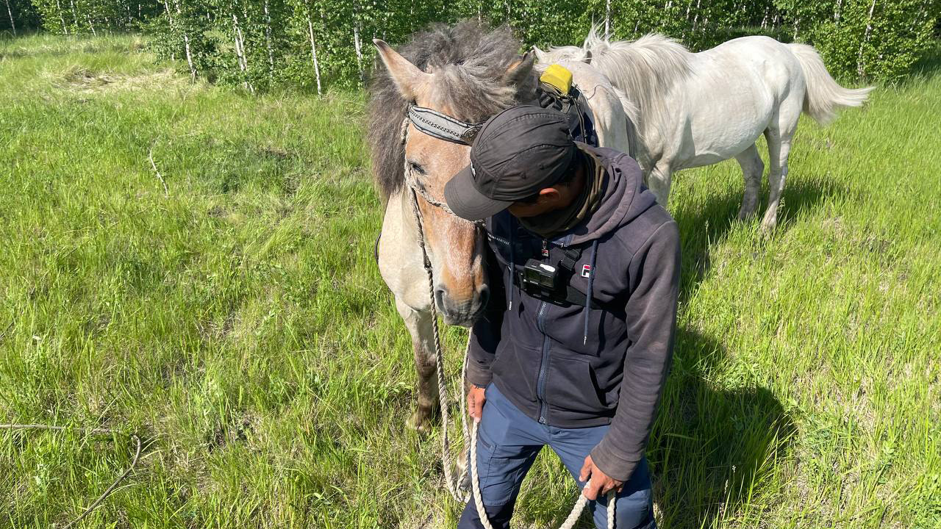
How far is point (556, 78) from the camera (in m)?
2.30
